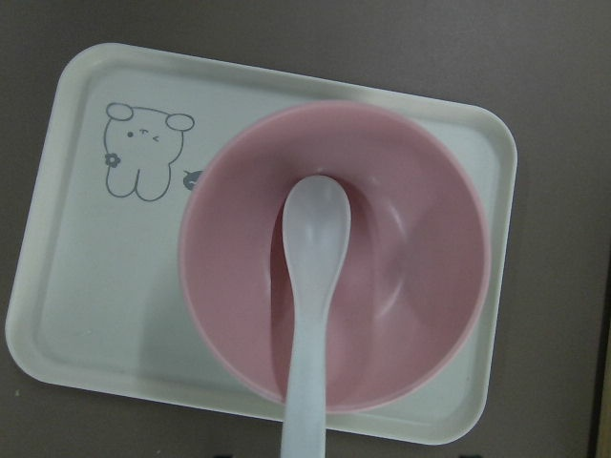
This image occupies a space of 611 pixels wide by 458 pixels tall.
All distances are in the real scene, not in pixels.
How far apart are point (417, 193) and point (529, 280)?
12.9cm

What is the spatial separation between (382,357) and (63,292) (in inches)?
8.04

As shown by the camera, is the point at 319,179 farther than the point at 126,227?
No

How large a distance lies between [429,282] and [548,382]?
0.14 m

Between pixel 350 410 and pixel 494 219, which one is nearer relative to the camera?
pixel 350 410

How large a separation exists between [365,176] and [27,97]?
0.23 metres

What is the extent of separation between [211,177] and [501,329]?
0.715 feet

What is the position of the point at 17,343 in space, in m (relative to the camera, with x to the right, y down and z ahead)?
(-0.178, 0.071, 0.271)

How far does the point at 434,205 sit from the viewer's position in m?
0.23

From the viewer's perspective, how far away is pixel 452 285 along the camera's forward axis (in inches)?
8.60

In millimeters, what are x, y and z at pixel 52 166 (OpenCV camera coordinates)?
(-164, -39, 284)

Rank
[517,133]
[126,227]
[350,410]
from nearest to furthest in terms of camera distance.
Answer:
[350,410] < [126,227] < [517,133]

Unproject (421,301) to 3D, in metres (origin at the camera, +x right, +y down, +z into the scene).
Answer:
(0.060, 0.039, 0.230)

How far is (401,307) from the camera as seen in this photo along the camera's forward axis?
9.34 inches

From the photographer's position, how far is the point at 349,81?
0.31 meters

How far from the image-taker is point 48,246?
282 mm

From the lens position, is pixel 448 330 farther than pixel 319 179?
No

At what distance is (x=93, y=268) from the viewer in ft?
0.93

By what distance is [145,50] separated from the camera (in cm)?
29.4

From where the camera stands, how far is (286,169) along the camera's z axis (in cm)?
23.0

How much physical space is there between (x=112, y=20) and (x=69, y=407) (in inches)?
10.16

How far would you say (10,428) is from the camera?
27.5 cm

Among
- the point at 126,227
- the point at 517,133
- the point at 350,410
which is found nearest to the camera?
the point at 350,410
